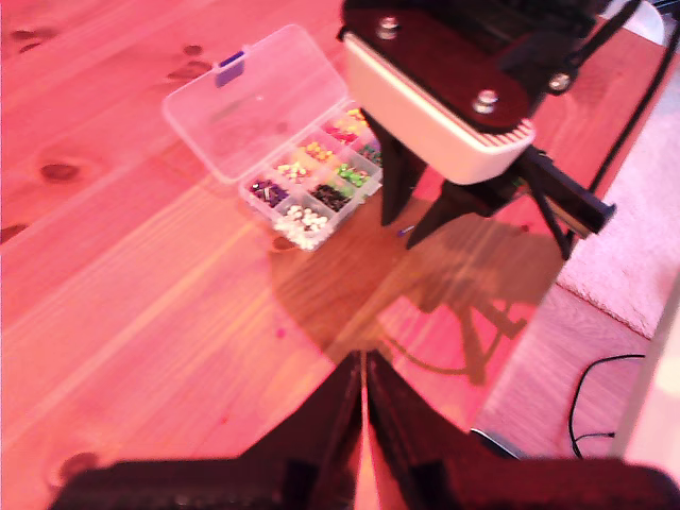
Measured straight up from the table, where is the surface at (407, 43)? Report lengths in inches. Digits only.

6.4

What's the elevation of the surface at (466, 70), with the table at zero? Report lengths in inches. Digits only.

6.4

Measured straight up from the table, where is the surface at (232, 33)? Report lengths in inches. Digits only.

0.0

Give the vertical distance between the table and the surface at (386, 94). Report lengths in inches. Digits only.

5.9

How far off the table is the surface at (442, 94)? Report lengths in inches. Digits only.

6.3

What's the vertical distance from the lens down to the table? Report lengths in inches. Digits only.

10.0

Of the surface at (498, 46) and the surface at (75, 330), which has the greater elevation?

surface at (498, 46)

